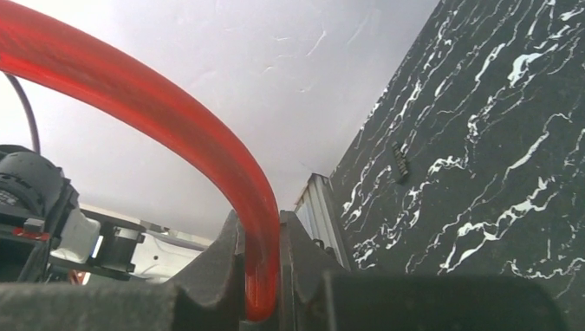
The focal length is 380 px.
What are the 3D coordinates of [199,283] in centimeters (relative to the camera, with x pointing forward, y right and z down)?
(7.6, -1.9, 2.4)

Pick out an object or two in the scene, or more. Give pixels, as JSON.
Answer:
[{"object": "red cable", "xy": [120, 87]}]

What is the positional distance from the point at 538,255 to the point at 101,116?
2.466 ft

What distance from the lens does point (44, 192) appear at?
11.29 inches

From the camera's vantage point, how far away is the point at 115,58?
0.257 feet

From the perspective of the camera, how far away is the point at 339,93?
30.64 inches

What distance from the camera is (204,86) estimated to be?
29.15 inches

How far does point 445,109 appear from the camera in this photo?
0.533 meters

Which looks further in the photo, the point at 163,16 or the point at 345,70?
the point at 345,70

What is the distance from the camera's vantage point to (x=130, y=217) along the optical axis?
0.892 metres

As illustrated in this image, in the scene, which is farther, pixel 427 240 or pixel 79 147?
pixel 79 147

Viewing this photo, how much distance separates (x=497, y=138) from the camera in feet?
1.421

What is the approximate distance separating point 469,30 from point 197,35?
452 mm

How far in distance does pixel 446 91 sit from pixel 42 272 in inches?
20.54

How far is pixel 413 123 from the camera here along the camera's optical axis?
0.591 m

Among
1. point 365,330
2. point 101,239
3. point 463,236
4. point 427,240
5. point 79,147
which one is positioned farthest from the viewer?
point 79,147

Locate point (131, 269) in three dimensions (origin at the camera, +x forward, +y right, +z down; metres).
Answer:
(0.557, -0.246, 0.159)

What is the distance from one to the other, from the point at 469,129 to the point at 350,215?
26.4cm
